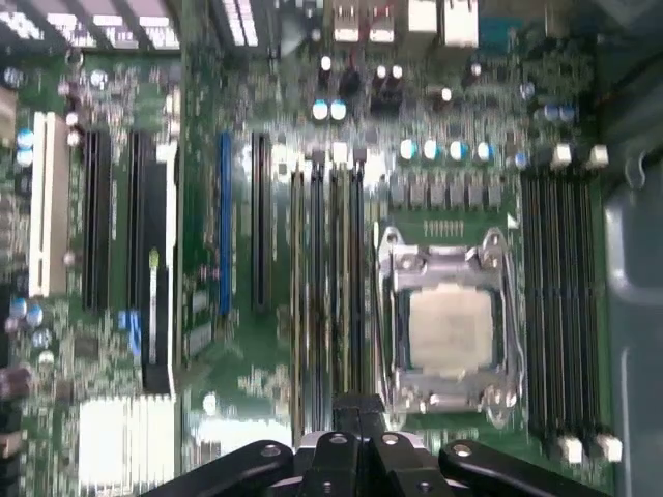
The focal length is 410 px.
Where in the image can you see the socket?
(449, 329)

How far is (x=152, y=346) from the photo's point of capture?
0.14 metres

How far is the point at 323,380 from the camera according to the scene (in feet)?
0.68

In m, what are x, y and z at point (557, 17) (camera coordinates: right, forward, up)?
(0.115, 0.204, 0.120)

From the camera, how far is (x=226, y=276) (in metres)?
0.20

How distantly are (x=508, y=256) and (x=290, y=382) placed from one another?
13.1 cm

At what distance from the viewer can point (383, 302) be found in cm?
21.1

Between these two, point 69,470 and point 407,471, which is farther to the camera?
point 69,470

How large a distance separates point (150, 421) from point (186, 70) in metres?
0.16

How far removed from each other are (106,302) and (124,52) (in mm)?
129

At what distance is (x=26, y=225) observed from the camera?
20.2 centimetres

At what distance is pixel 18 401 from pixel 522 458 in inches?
10.08

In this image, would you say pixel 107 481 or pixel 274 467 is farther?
pixel 107 481

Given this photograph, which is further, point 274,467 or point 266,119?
point 266,119

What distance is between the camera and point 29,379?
0.654 ft

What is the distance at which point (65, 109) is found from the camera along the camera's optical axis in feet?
0.68

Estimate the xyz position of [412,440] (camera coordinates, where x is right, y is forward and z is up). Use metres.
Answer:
(0.023, 0.115, -0.053)

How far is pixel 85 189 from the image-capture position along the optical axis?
0.20 m
